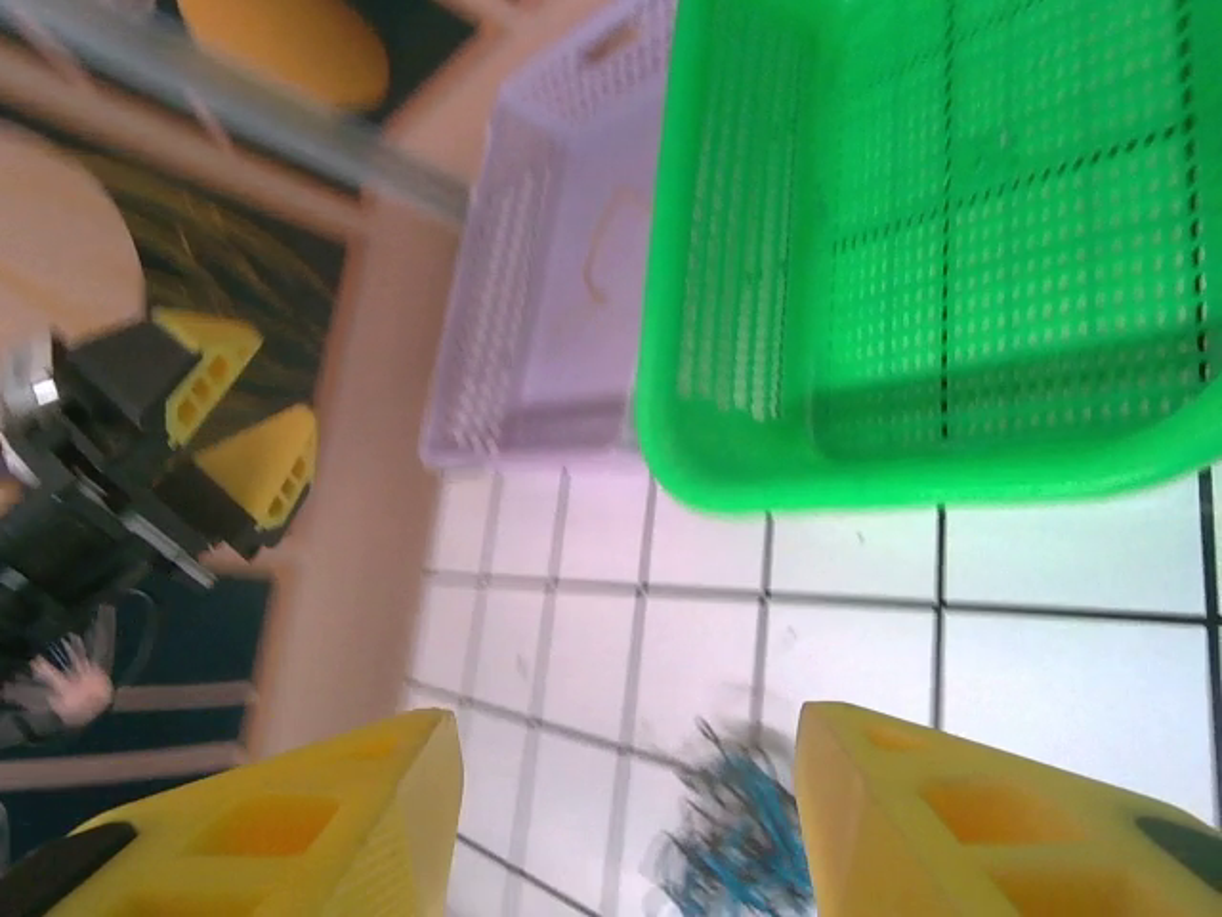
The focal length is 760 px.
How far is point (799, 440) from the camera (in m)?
0.408
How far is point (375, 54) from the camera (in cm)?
66.5
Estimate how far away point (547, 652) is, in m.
0.554
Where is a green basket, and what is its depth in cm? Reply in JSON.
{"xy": [936, 211], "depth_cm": 38.5}
